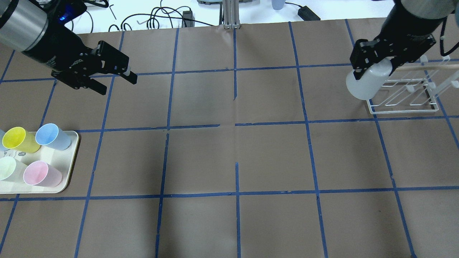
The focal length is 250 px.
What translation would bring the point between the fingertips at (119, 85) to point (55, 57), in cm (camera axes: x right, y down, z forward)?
-4.7, -2.3, -13.3
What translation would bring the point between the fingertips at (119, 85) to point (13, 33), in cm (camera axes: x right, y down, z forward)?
-7.3, -4.4, -18.1
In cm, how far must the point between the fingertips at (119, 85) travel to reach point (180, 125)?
37.1
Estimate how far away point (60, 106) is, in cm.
95.5
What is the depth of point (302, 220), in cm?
74.3
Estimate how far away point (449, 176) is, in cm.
77.3
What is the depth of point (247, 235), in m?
0.732
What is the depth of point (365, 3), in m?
1.190
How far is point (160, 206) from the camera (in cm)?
78.0
